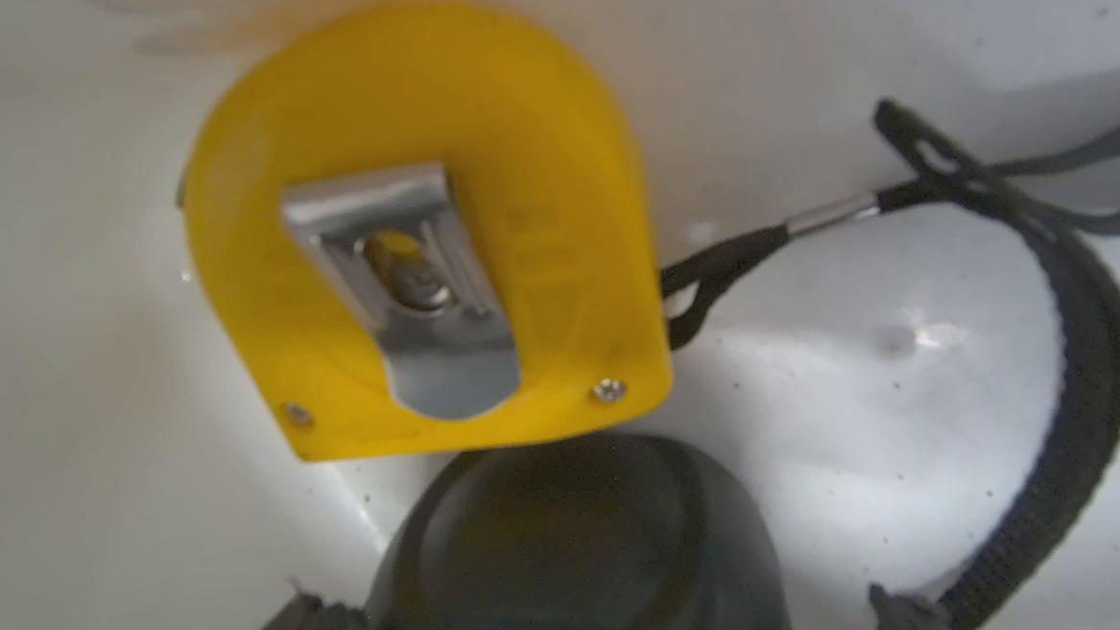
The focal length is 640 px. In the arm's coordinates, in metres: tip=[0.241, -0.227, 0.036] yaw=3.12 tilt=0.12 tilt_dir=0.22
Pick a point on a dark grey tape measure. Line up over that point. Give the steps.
Dark grey tape measure: at (576, 567)
Going straight down, the gripper lands at: (583, 615)
Error right in the picture ~ 0.000 m
Error up in the picture ~ 0.011 m
Picture right, in the arm's axes = (cos(yaw), sin(yaw)) = (cos(3.12), sin(3.12)) = (-1.000, 0.022)
Picture up, in the arm's axes = (-sin(yaw), cos(yaw)) = (-0.022, -1.000)
Move = error right * picture right + error up * picture up = 0.000 * (-1.000, 0.022) + 0.011 * (-0.022, -1.000) = (0.000, -0.011) m
Target = tip + move = (0.241, -0.227) + (0.000, -0.011) = (0.241, -0.238) m
Length of the move = sqrt(0.000**2 + (-0.011)**2) = 0.011 m
Lined up already (within 0.02 m)? 0.011 < 0.02, so yes
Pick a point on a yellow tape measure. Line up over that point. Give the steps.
Yellow tape measure: at (427, 228)
Going straight down, the gripper lands at: (583, 615)
Error right in the picture ~ -0.015 m
Error up in the picture ~ 0.061 m
Picture right, in the arm's axes = (cos(yaw), sin(yaw)) = (cos(3.12), sin(3.12)) = (-1.000, 0.022)
Picture up, in the arm's axes = (-sin(yaw), cos(yaw)) = (-0.022, -1.000)
Move = error right * picture right + error up * picture up = -0.015 * (-1.000, 0.022) + 0.061 * (-0.022, -1.000) = (0.014, -0.061) m
Target = tip + move = (0.241, -0.227) + (0.014, -0.061) = (0.255, -0.288) m
Length of the move = sqrt(0.014**2 + (-0.061)**2) = 0.063 m
Lined up already (within 0.02 m)? 0.063 >= 0.02, so no
